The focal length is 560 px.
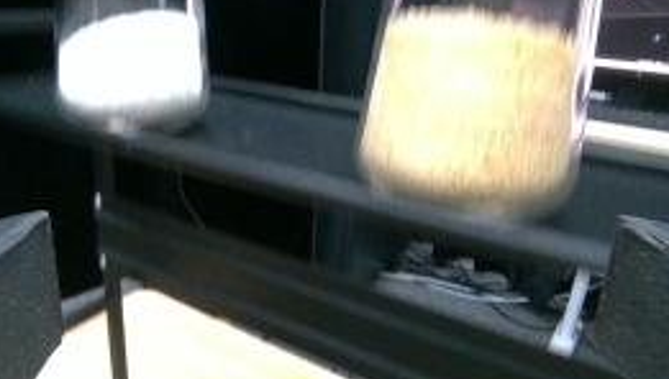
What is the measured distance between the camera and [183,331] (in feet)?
1.698

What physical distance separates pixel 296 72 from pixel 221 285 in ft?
4.370

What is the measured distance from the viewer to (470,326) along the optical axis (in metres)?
0.248

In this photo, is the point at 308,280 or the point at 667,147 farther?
the point at 667,147

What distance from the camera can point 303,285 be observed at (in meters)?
0.282

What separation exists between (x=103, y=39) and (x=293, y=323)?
16.9cm

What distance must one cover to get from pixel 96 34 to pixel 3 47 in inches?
39.31

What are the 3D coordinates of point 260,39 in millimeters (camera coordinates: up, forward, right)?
(380, 1403, -191)

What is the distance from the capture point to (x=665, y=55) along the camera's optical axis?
1844 mm

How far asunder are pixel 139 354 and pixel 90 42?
357mm

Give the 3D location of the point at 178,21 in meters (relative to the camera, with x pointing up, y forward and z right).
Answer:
(0.063, 0.203, -0.059)

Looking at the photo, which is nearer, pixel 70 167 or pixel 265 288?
pixel 265 288

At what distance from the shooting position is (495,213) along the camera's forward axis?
15.5cm

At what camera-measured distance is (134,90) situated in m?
0.199

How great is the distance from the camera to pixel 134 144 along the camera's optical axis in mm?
190

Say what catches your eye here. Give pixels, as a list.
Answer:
- tan jar (475, 93)

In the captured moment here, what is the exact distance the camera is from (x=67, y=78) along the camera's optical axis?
20.3 cm

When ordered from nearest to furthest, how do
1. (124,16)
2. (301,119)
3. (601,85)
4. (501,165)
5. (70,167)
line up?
(501,165)
(124,16)
(301,119)
(70,167)
(601,85)
